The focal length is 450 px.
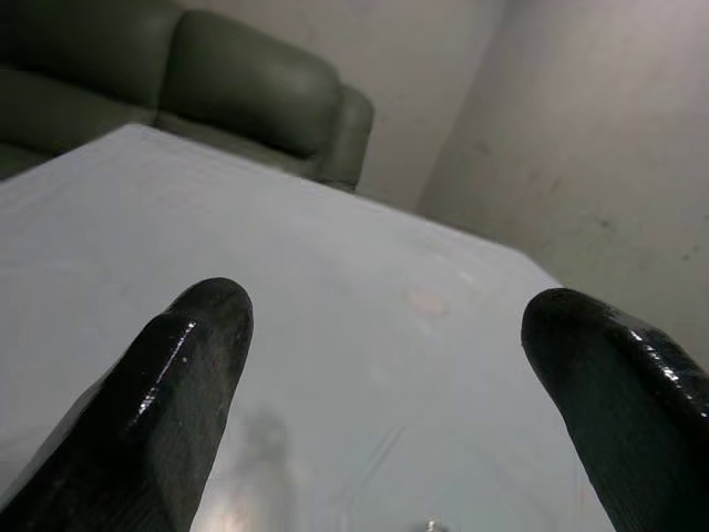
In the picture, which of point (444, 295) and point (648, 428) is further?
point (444, 295)

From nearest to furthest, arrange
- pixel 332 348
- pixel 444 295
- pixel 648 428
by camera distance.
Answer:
pixel 648 428
pixel 332 348
pixel 444 295

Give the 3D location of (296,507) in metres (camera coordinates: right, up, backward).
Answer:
(-0.029, -0.104, -0.191)

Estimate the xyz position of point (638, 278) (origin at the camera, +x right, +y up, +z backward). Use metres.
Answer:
(0.546, -0.032, -0.899)

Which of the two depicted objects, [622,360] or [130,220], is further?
[130,220]

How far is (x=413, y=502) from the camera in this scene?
21.7cm

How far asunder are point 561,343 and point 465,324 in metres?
0.379

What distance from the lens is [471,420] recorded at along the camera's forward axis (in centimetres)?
30.1

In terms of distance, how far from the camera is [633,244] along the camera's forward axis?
0.928m

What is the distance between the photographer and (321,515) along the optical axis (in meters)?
0.192

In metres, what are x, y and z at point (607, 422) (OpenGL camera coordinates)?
(0.040, -0.026, -0.074)

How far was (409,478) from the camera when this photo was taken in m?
0.231

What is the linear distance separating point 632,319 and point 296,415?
0.197 metres

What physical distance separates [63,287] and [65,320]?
0.114 ft

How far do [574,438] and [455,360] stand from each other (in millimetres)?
294

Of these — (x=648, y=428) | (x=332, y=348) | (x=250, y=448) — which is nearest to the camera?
(x=648, y=428)

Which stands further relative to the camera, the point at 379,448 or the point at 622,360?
the point at 379,448

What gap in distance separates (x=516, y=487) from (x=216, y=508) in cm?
16.8

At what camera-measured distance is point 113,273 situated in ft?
0.986

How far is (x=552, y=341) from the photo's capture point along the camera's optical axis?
0.297ft

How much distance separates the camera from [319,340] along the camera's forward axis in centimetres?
32.3

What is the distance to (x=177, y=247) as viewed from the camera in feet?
1.217

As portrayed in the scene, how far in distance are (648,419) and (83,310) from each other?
0.908 ft
